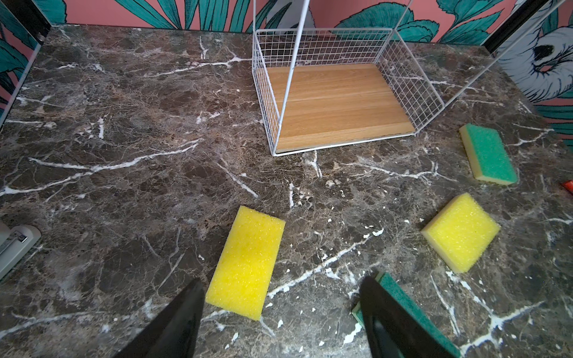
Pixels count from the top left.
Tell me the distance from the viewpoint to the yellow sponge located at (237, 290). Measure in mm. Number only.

240

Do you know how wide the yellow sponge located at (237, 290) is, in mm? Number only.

67

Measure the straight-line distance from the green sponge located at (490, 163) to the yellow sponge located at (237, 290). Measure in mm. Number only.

504

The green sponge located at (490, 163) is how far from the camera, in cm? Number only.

38.9

